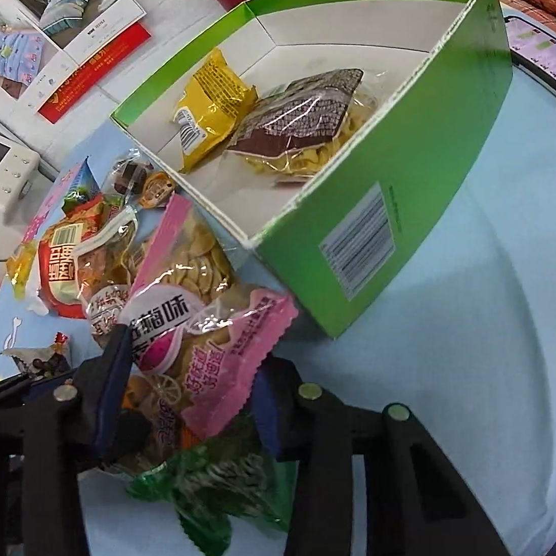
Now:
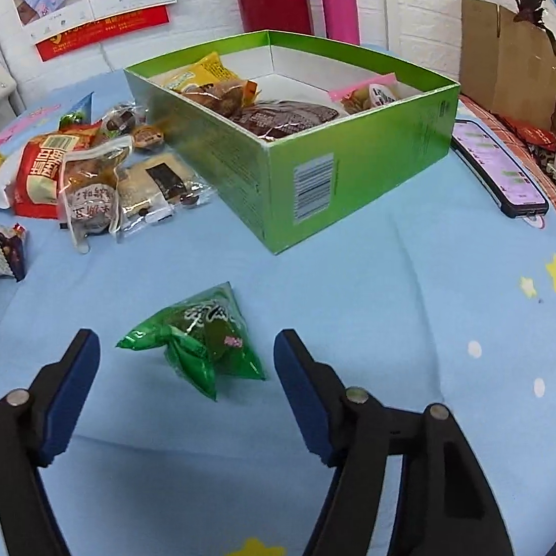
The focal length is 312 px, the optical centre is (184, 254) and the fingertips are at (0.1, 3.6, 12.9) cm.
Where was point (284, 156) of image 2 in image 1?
[294, 239]
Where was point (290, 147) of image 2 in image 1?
[299, 222]
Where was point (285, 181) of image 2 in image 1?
[314, 265]
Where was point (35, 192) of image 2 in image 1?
[61, 297]
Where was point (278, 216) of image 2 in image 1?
[320, 307]
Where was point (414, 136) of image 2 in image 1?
[478, 67]
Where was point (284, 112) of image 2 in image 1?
[295, 103]
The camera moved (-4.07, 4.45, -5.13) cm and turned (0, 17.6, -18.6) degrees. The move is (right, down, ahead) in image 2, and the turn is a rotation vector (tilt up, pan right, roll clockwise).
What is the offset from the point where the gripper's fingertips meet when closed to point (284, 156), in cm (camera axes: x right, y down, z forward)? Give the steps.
Same point in image 1: (294, 239)
Lens distortion: too large to triangulate
Estimated depth ~ 12.7 cm
Right of the camera ~ 4.4 cm
Down from the camera ~ -4.3 cm
Offset = (right, down, depth) - fingertips = (4.4, -4.3, 12.7) - (0.1, 3.6, 12.9) = (4.3, -7.9, -0.2) cm
Between the fingers? no
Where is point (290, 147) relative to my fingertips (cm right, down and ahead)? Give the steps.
Same point in image 1: (299, 222)
Lens distortion: too large to triangulate
Estimated depth ~ 12.5 cm
Right of the camera ~ 4.7 cm
Down from the camera ~ -4.7 cm
Offset = (right, down, depth) - fingertips = (4.7, -4.7, 12.5) - (0.1, 3.6, 12.9) = (4.6, -8.3, -0.4) cm
Between the fingers? no
